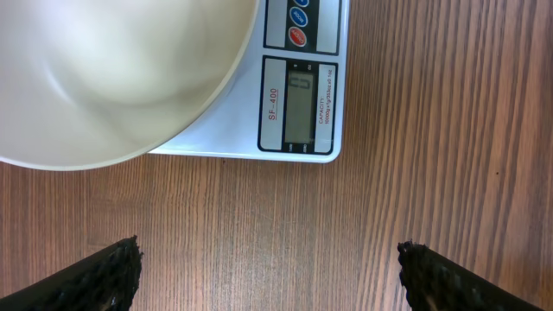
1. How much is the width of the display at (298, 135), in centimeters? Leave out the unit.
1.9
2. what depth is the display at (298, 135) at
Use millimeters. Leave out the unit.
203
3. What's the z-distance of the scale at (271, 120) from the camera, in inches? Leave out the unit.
7.9
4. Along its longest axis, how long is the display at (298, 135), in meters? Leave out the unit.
0.051
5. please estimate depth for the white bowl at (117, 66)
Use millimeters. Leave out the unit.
179
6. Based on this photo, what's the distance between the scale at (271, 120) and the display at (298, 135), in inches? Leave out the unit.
0.9
